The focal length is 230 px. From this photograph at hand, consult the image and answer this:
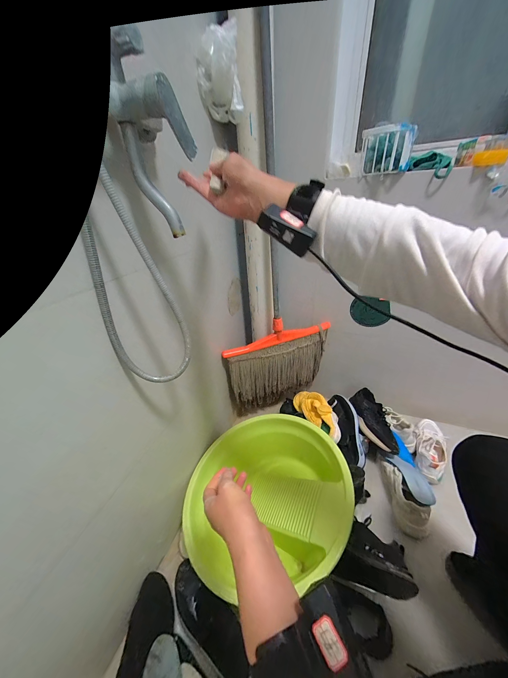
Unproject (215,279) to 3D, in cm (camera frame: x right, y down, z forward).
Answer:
(-13.2, -20.2, 79.1)

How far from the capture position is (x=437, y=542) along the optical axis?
66.8cm

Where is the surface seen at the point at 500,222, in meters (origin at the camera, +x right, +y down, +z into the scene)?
(0.711, -0.335, 0.669)

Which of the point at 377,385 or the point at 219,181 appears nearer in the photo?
the point at 219,181

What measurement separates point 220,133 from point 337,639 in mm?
946

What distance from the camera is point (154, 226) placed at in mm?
506

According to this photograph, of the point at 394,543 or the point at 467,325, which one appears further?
the point at 394,543

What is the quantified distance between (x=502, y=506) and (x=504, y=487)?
0.113ft

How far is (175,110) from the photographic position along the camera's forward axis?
0.342 metres

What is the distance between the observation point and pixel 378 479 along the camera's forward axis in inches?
32.40

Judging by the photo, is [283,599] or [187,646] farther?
[187,646]

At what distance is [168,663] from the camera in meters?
0.517

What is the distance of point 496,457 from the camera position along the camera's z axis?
1.488ft

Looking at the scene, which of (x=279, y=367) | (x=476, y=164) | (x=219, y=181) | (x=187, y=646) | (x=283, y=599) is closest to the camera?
(x=283, y=599)

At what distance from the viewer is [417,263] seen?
24.8 centimetres

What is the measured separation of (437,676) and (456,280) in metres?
0.810

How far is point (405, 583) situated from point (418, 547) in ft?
0.433

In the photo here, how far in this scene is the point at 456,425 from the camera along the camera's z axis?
1.001m

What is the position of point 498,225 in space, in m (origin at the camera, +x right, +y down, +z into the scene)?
(0.712, -0.331, 0.675)

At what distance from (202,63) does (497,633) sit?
1.440m

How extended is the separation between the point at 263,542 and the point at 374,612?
0.591 metres

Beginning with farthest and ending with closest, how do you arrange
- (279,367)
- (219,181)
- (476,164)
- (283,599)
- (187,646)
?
(279,367) → (476,164) → (187,646) → (219,181) → (283,599)

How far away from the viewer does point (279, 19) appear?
0.528 metres
